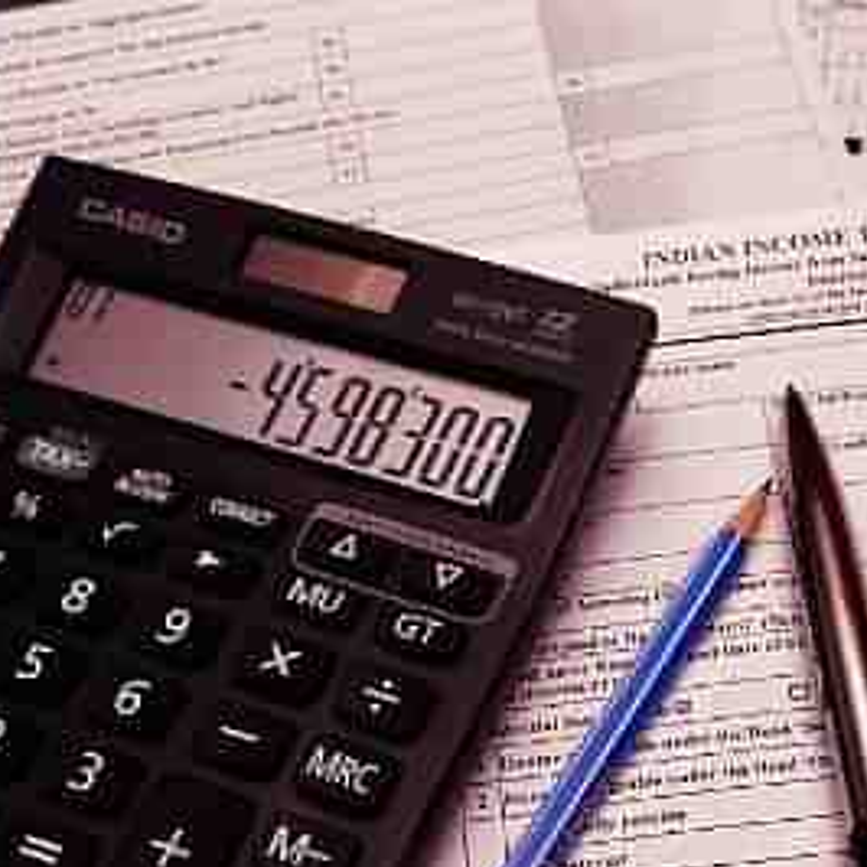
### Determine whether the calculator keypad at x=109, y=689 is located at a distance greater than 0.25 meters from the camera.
yes

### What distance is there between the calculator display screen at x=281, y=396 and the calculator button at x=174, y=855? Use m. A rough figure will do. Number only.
0.10

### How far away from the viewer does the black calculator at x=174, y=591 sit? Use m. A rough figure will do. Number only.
0.51

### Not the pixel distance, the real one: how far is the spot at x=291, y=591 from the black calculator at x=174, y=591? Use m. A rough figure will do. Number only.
0.02

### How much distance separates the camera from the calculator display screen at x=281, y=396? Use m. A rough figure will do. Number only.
0.53

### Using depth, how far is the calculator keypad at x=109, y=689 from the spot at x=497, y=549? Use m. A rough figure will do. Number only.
0.08

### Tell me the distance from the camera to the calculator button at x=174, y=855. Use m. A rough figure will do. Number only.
0.48

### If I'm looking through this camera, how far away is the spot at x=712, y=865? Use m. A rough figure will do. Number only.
0.50

